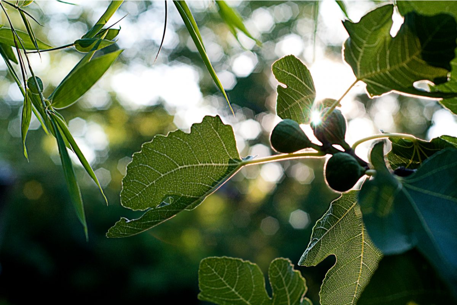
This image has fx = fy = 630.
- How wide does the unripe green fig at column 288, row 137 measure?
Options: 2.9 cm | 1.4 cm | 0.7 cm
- 2.9 cm
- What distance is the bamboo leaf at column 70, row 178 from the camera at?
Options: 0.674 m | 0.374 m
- 0.674 m
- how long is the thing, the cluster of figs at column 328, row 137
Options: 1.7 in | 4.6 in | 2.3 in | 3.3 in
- 3.3 in
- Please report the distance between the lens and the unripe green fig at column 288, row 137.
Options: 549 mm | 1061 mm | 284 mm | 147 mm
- 549 mm
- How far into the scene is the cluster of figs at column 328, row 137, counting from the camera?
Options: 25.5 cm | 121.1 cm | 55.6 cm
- 55.6 cm
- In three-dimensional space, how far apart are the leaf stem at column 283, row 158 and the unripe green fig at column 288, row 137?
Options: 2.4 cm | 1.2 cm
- 2.4 cm
